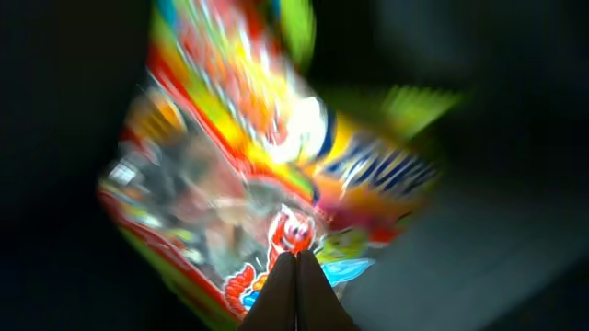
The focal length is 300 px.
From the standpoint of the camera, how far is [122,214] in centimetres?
14.5

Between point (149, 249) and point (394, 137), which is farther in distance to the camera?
point (149, 249)

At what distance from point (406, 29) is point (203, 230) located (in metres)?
0.119

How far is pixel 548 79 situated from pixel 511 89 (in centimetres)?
1.2

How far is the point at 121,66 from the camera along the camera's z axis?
0.387ft

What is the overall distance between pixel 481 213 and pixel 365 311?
0.073 meters

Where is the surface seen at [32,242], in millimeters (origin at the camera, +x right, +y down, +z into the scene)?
(-117, 35, 134)

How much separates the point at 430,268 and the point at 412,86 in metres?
0.084

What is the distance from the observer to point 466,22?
0.109m

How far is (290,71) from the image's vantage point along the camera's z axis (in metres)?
0.106

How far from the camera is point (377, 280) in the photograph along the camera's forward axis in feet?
0.475

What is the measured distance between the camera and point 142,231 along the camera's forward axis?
0.144m

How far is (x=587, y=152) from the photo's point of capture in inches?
4.34

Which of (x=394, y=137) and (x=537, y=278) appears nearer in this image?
(x=394, y=137)

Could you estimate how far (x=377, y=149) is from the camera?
104 millimetres

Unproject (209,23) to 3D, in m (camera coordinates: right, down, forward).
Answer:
(-0.031, -0.053, 0.111)
